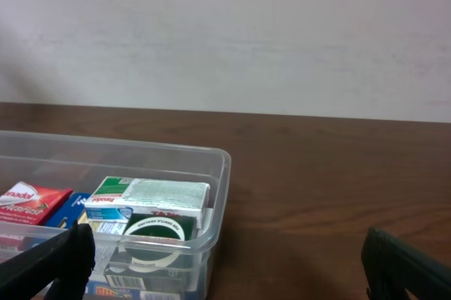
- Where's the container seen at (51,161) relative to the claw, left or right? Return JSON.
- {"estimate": "left"}
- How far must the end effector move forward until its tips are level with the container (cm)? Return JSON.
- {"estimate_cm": 21}
